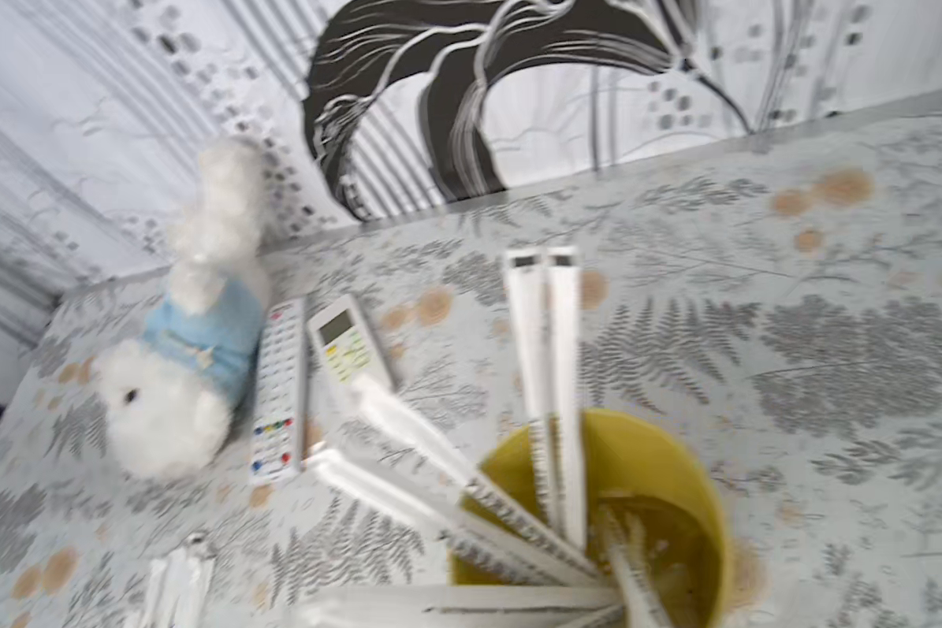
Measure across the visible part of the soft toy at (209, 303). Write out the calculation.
True size ≈ 27.1 cm
Edge pixels: (126, 470), (264, 195)
Size in the image = √((264 − 126)² + (470 − 195)²) = 308 px
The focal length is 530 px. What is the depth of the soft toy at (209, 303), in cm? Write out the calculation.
Depth = focal length × true size ÷ size in the image = 530 × 27.1 ÷ 308 = 46.6 cm
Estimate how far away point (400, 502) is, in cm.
21.4
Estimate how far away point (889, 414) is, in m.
0.34
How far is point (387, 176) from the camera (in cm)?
57.6
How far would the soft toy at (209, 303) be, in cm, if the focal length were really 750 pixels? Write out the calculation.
Depth = focal length × true size ÷ size in the image = 750 × 27.1 ÷ 308 = 66.0 cm
